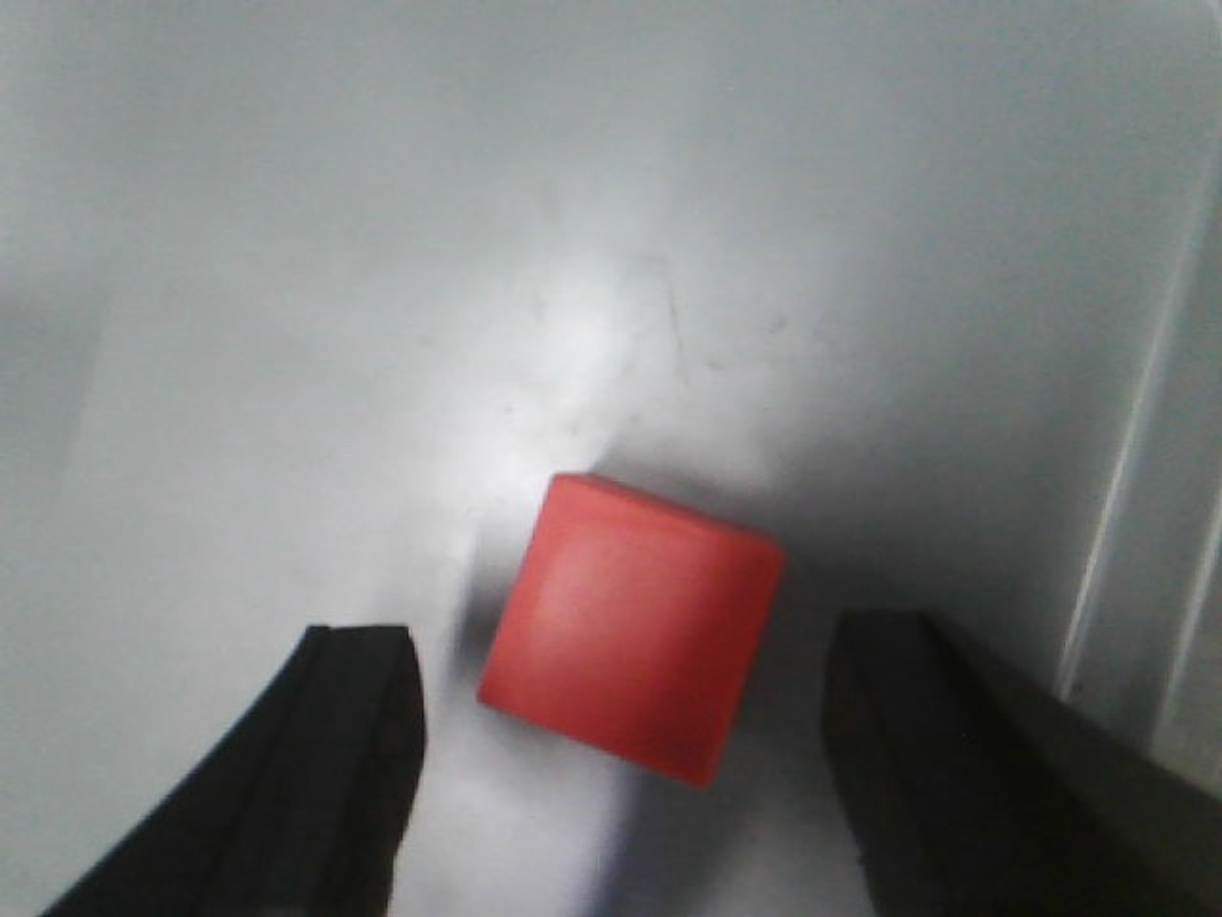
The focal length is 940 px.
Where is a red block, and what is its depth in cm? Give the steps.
Position in the image: (634, 619)
Endpoints: (591, 744), (674, 504)
Size in the image = √((674 - 591)² + (744 - 504)²) = 254 px
True size ≈ 3.5 cm
Depth = focal length · true size / size in the image = 940 · 3.5 / 254 = 13.0 cm
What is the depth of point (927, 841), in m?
0.078
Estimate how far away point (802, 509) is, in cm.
16.5
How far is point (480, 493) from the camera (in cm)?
17.6
